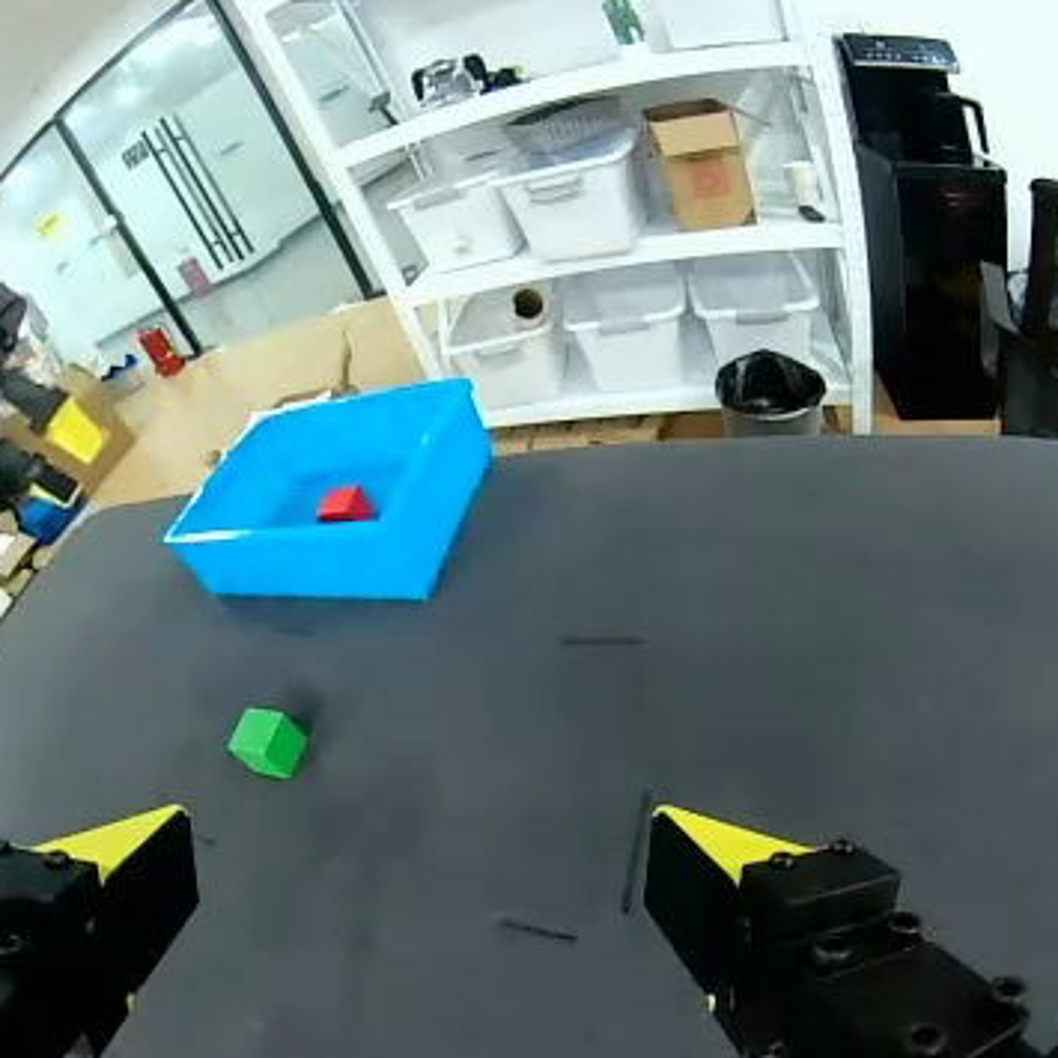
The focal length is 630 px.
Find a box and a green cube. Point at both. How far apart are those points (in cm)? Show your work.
Box: pixel (248, 555), depth ~ 44.6 cm
Green cube: pixel (266, 746), depth ~ 34.4 cm
Difference in the image plane ~ 12.3 cm
Depth difference = 44.6 - 34.4 = 10.2 cm
Total distance = sqrt(difference in the image plane**2 + depth difference**2) = sqrt(12.3**2 + 10.2**2) = 16.0 cm
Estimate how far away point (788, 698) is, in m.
0.270
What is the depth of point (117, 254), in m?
3.485
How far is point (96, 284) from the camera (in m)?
3.686
